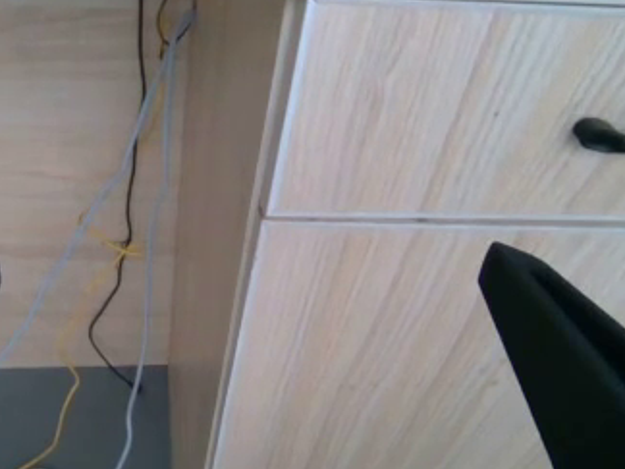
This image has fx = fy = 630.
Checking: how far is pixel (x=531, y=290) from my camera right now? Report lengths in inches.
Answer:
4.8 in
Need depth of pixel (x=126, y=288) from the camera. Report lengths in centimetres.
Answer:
100.8 cm
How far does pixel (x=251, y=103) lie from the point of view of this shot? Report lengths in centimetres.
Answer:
38.3 cm
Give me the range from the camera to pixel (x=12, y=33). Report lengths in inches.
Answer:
27.5 in
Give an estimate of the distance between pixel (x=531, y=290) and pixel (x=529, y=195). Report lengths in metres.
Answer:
0.305 m
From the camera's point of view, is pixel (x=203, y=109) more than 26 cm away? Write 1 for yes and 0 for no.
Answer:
1
